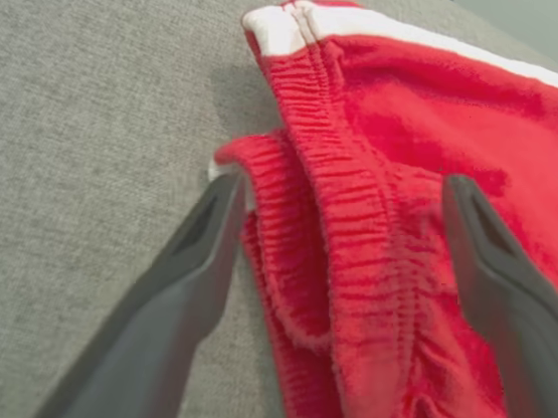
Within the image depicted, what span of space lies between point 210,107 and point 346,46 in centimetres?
4.8

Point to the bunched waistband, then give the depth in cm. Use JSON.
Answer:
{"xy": [334, 209], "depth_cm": 11.7}

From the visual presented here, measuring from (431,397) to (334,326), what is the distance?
0.097ft

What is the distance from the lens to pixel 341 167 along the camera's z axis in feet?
0.401

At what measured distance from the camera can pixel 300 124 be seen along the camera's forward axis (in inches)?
5.17

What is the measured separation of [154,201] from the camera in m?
0.135

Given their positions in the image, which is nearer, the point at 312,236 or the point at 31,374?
the point at 31,374

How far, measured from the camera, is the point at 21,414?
0.104 metres

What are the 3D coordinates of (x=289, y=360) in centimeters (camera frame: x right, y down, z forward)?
(0.3, 3.7, 12.4)

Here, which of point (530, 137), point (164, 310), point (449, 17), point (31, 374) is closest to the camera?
point (164, 310)

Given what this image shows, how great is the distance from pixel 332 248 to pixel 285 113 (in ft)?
0.136

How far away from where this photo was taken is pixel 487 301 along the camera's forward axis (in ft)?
0.262

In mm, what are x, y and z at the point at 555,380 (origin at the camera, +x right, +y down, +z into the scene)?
(36, 22, 62)

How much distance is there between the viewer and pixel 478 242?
3.27 inches

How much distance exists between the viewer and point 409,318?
111 mm

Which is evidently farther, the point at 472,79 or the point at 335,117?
the point at 472,79

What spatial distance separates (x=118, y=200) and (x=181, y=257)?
0.055 m

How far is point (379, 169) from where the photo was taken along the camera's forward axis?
12.8 centimetres
